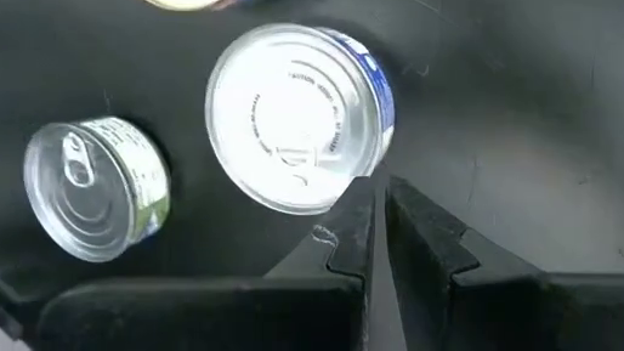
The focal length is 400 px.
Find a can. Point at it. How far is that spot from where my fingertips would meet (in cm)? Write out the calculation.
Where the fingertips would meet: pixel (386, 197), depth ≈ 10.9 cm
Can: pixel (95, 168), depth ≈ 22.4 cm
Ahead = object depth - fingertip depth = 22.4 - 10.9 = 11.5 cm
Right of the fingertips ≈ -15.5 cm
Down from the fingertips ≈ 0.3 cm
Total distance = sqrt(ahead^2 + right^2 + down^2) = sqrt(11.5^2 + (-15.5)^2 + 0.3^2) = 19.3 cm
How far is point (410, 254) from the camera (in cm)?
7.8
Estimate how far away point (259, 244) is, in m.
0.237
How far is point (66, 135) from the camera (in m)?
0.225
